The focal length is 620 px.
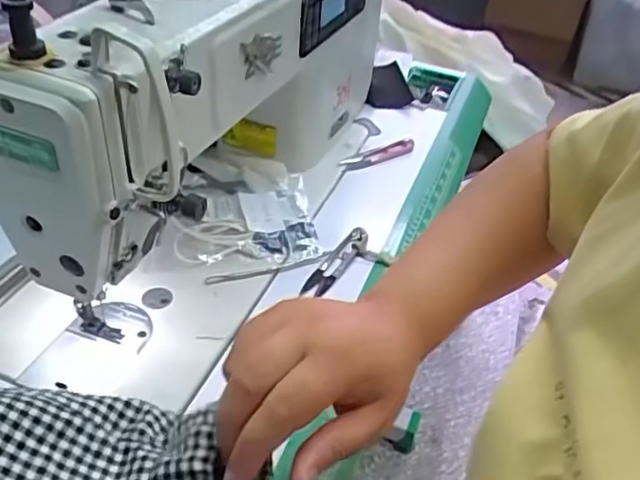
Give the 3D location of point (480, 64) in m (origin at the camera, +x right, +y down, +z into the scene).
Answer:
(0.311, -0.339, 1.199)

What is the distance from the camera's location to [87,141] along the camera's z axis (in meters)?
0.324

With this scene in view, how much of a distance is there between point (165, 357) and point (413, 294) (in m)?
0.210

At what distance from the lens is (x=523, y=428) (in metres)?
0.289

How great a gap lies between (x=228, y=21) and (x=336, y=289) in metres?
0.241

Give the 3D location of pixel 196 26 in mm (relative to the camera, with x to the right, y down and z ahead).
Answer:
(-80, -139, 403)

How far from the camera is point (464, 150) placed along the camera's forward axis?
0.790 meters

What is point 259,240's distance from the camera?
564 millimetres

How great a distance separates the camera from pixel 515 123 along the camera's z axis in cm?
127.0

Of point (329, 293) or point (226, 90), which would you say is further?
point (329, 293)

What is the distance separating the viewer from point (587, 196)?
0.370 metres

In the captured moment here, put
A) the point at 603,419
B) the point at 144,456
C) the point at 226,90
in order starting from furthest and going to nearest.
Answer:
the point at 226,90
the point at 144,456
the point at 603,419

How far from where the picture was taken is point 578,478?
23.7 cm

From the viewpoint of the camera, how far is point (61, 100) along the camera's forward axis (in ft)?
1.036

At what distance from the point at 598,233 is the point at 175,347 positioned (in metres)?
0.313

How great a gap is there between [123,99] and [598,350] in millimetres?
271

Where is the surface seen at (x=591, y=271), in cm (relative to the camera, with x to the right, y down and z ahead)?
(12.6, 1.5, 28.8)

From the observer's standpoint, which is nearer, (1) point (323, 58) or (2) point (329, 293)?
(2) point (329, 293)

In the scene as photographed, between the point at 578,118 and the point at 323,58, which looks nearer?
the point at 578,118

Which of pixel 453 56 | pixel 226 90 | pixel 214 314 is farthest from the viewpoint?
pixel 453 56

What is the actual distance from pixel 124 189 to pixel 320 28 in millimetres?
283

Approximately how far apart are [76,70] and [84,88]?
0.019m

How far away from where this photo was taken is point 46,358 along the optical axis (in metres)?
0.457
